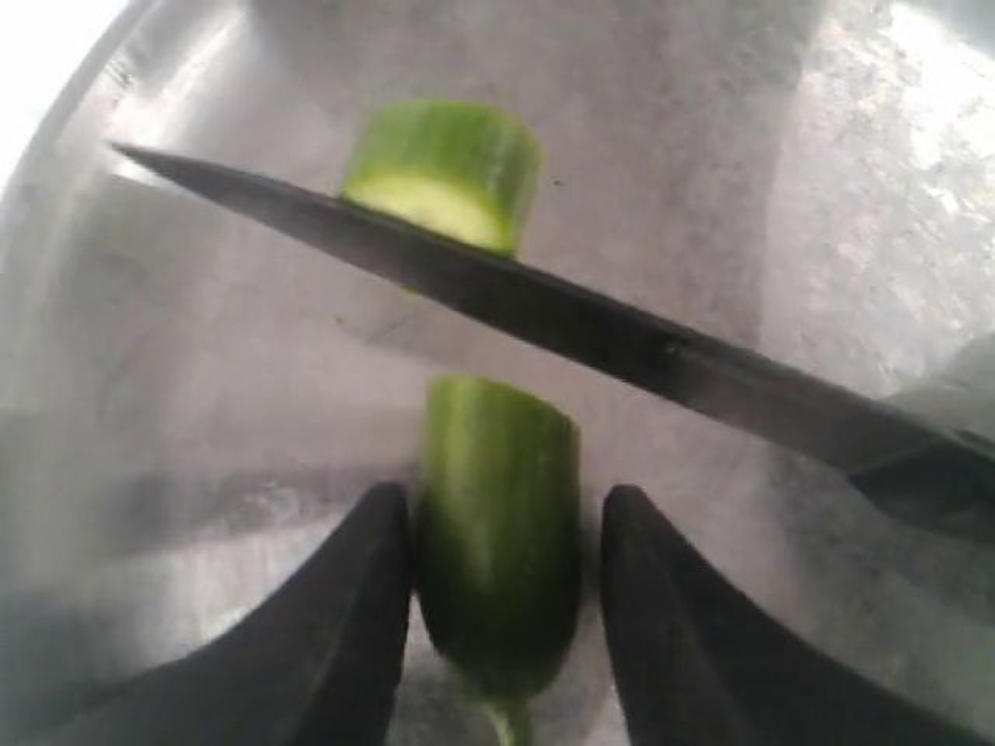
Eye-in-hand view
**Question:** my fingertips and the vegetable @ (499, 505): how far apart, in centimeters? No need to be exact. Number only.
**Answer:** 2

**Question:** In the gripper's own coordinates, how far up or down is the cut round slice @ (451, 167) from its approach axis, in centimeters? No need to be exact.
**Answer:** 6 up

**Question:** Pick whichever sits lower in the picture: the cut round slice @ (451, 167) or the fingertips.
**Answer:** the fingertips

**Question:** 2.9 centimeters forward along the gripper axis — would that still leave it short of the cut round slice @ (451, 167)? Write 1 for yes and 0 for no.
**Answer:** 0

